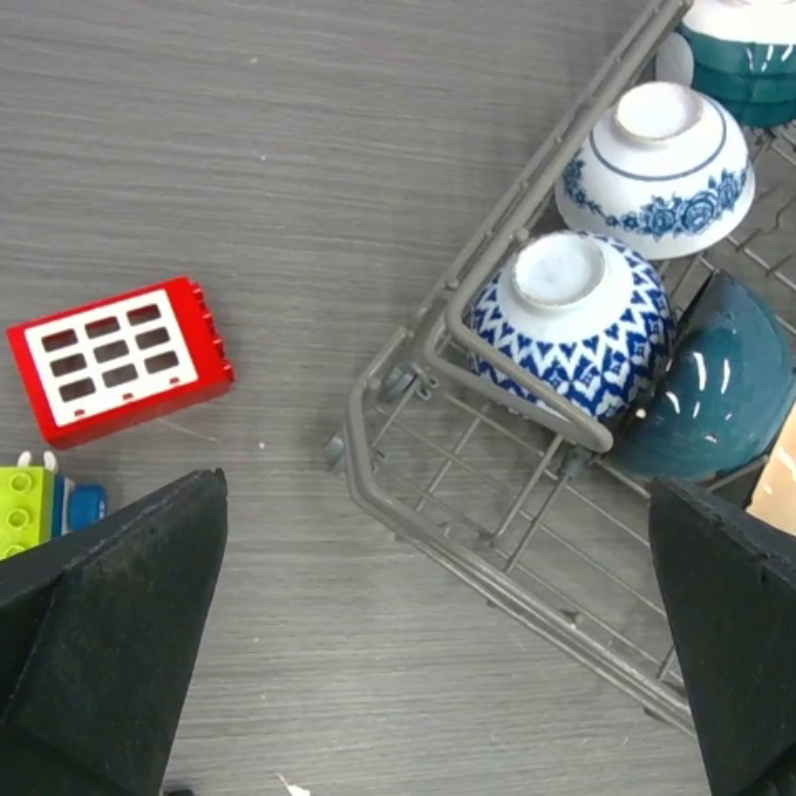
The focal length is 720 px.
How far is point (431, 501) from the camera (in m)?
0.404
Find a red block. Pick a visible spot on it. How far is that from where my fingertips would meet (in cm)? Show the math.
Where the fingertips would meet: at (435, 488), depth ≈ 14.9 cm
Red block: at (123, 360), depth ≈ 37.7 cm
Ahead = object depth − fingertip depth = 37.7 − 14.9 = 22.8 cm
Right of the fingertips ≈ -16.9 cm
Down from the fingertips ≈ -4.0 cm
Total distance = √(ahead² + right² + down²) = √(22.8² + (-16.9)² + (-4.0)²) = 28.7 cm
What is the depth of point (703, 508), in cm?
11.8
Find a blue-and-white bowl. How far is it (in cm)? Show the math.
Position in the image: (655, 189)
Edges: (592, 130), (733, 226)
Apparent span = √((733 − 592)² + (226 − 130)²) = 171 px
True span ≈ 9.7 cm
Depth = focal length × true span ÷ apparent span = 720 × 9.7 ÷ 171 = 40.8 cm
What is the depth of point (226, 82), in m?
0.465
